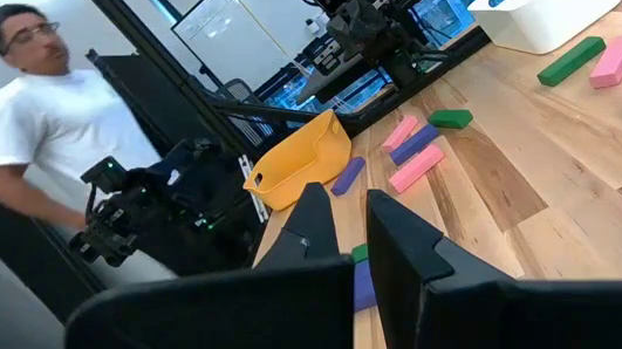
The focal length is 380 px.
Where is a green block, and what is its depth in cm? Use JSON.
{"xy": [589, 48], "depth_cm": 43.9}
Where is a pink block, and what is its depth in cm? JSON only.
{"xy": [610, 69], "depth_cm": 37.6}
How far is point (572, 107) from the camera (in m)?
0.394
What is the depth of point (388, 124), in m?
0.711
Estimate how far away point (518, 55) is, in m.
0.578
